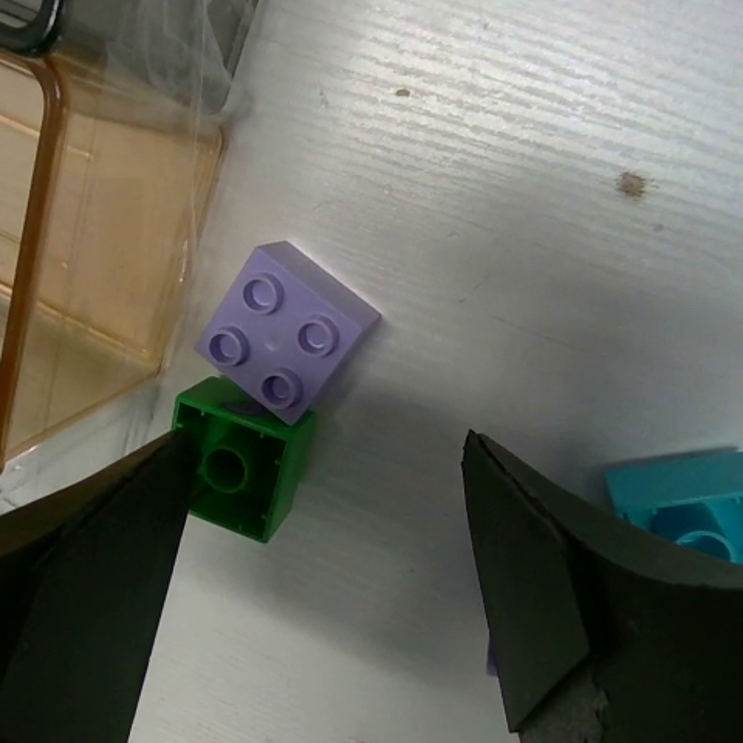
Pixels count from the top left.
Looking from the camera, on which side of the light blue lego located at 701,506 would you fail to find the upside-down green lego located at 240,471, right or left?
Right
To check whether a tray fits between them, you run a ruler from the lilac lego located at 285,328 toward the light blue lego located at 701,506. Which way in the picture does it point, left or right?
Right
Say someone nudges the upside-down green lego located at 240,471 straight toward the middle of the picture. Would it slide right or left?
Right
